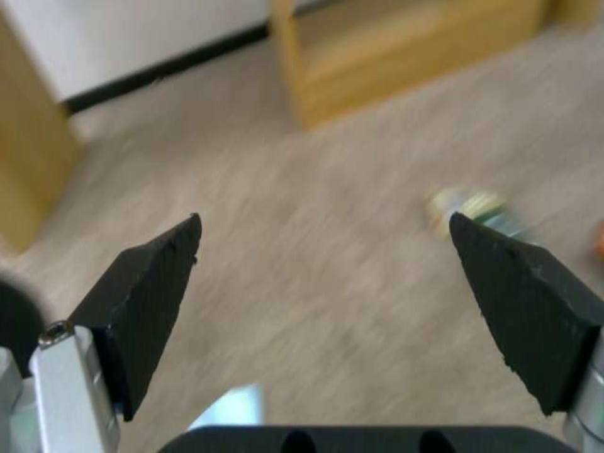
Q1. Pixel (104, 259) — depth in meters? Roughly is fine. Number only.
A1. 0.52

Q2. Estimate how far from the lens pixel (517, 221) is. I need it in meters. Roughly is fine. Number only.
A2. 0.36

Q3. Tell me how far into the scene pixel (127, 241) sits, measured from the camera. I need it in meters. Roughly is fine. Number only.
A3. 0.54

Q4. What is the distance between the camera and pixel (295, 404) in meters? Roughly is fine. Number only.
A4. 0.30

